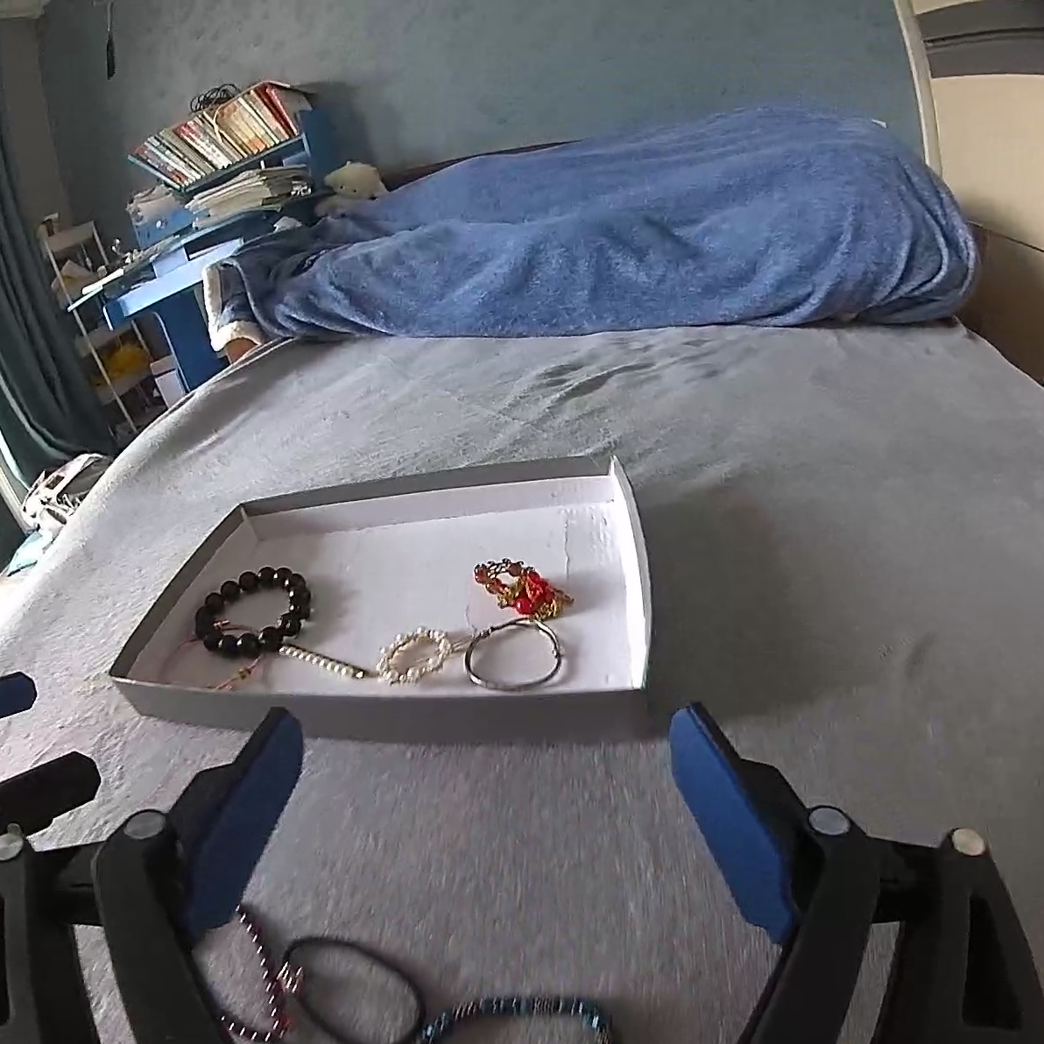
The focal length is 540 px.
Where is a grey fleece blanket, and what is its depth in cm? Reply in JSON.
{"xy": [923, 595], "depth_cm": 22.9}
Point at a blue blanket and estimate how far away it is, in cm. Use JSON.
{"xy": [772, 215], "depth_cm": 59.0}
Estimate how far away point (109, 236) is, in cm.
145.7
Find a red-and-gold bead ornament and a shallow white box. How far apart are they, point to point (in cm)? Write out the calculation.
Red-and-gold bead ornament: at (524, 590), depth: about 28.8 cm
Shallow white box: at (388, 555), depth: about 35.8 cm
Difference in the image plane: about 8.8 cm
Depth difference = 35.8 - 28.8 = 7.0 cm
Total distance = sqrt(difference in the image plane^2 + depth difference^2) = sqrt(8.8^2 + 7.0^2) = 11.2 cm
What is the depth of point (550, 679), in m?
0.250
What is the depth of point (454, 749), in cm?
23.2
